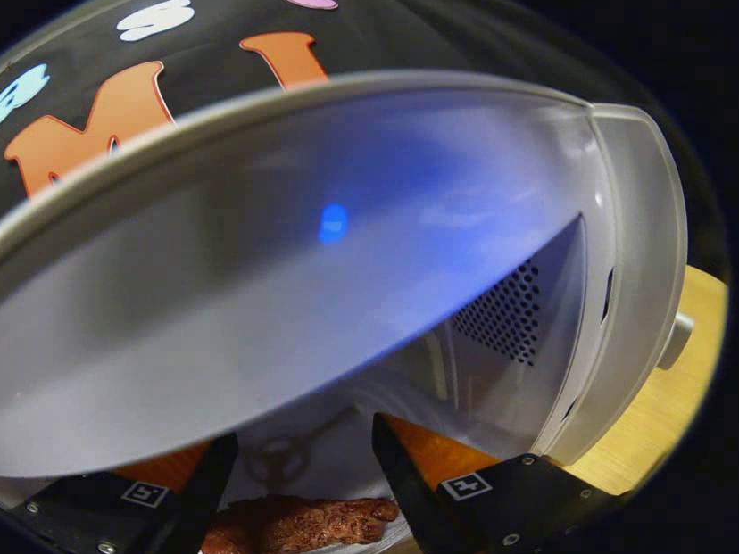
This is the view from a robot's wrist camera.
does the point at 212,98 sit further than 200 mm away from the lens Yes.
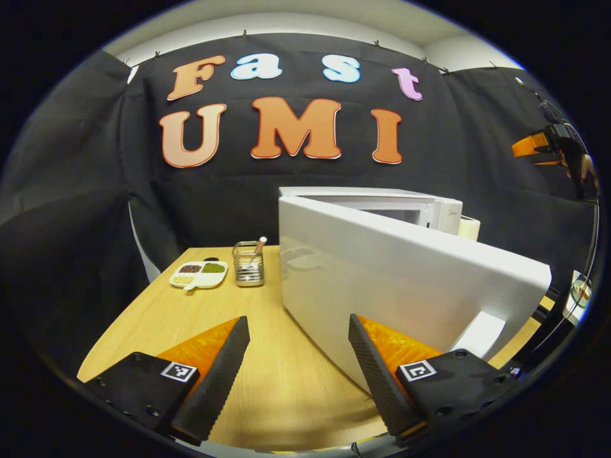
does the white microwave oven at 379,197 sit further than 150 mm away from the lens Yes.
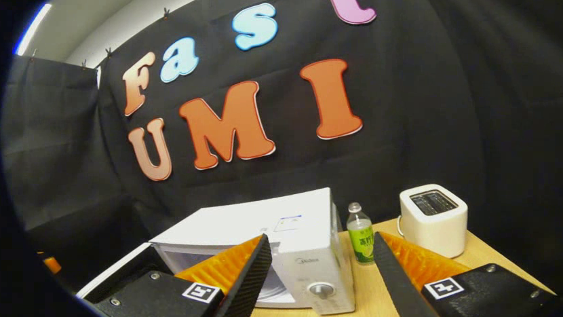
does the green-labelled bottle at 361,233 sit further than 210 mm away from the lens Yes.
